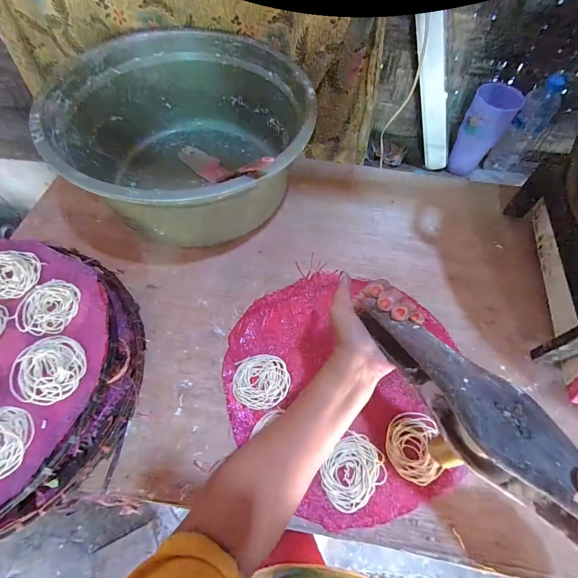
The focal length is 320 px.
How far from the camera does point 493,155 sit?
0.78 m

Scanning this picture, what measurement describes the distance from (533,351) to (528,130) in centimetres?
51.7

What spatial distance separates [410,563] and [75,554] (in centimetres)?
115.9

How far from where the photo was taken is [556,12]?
0.59m

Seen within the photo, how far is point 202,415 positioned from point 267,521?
180 mm

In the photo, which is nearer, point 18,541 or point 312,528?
point 312,528

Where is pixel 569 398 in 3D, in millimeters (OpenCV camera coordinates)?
(400, 156, 462)

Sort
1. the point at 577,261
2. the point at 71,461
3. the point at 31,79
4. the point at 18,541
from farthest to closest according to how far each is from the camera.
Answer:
the point at 18,541 → the point at 31,79 → the point at 577,261 → the point at 71,461

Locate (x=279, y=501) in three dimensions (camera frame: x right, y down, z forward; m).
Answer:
(-0.009, 0.199, 0.304)

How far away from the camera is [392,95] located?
75.7cm

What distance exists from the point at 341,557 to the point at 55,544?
1.02m

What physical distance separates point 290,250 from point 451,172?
0.50 m

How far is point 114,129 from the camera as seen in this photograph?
2.055 feet

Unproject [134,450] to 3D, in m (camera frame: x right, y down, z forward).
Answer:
(-0.201, 0.209, 0.419)

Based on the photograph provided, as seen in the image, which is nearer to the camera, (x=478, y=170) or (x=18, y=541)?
(x=478, y=170)

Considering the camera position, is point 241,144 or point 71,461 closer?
point 71,461

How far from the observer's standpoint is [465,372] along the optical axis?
28.5 cm

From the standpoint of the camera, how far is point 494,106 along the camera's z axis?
66.2cm

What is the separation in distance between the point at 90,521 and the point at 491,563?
52.72 inches

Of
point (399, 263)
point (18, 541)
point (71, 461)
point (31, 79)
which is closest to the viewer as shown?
point (71, 461)

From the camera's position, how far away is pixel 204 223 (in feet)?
1.80

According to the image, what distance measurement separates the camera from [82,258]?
19.41 inches

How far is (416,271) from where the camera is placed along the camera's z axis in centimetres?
56.3
